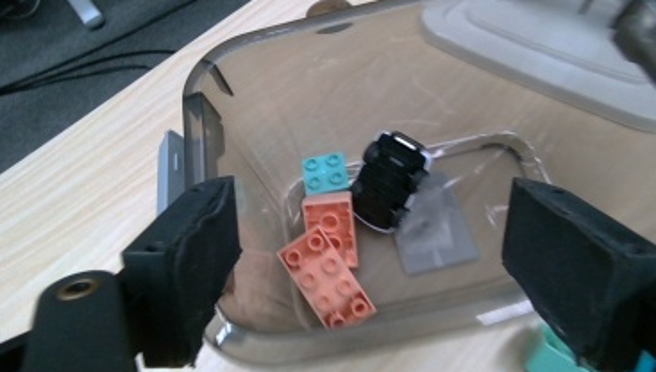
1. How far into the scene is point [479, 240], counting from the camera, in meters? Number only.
0.268
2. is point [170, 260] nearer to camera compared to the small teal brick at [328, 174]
yep
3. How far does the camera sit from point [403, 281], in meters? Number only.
0.262
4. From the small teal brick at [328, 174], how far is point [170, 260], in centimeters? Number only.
21.4
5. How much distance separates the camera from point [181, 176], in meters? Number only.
0.201
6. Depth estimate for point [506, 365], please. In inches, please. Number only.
9.2
